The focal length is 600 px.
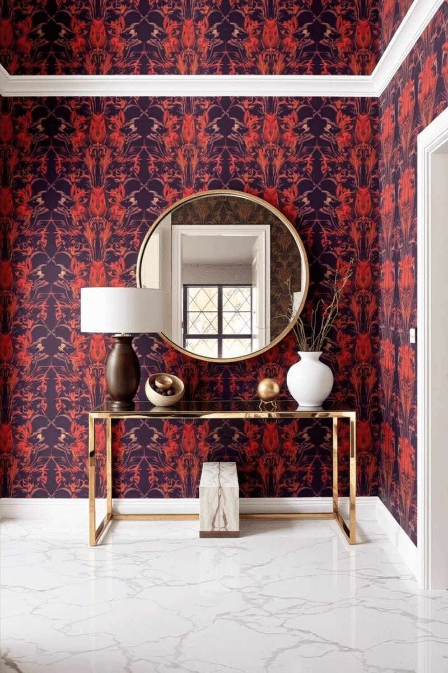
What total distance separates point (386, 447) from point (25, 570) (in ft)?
6.55

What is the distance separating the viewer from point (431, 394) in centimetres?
262

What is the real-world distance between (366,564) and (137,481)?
1.40m

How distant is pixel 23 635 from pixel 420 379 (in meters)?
1.91

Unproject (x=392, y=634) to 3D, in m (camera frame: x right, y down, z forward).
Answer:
(0.62, 1.10, 2.22)

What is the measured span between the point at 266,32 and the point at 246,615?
308cm

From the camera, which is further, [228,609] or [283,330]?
[283,330]

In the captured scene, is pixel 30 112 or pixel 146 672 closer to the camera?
pixel 146 672

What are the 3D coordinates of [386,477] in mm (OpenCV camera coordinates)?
(916, 793, 3395)

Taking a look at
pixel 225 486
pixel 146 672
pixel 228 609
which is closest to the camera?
pixel 146 672

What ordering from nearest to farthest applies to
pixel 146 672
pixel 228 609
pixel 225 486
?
pixel 146 672
pixel 228 609
pixel 225 486

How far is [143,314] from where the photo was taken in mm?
3143

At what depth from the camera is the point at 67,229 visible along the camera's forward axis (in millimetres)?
3553

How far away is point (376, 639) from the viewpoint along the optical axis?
7.18ft

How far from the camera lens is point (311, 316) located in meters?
3.57

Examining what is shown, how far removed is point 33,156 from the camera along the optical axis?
353cm

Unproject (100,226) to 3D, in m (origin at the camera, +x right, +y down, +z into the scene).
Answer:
(-0.73, -0.65, 3.55)

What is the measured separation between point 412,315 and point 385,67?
1.39 m

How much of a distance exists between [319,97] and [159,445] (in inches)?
88.7

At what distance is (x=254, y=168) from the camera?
139 inches

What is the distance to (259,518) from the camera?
3.49 metres

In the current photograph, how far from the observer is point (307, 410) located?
10.3 ft

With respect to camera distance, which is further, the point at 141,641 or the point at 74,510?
the point at 74,510
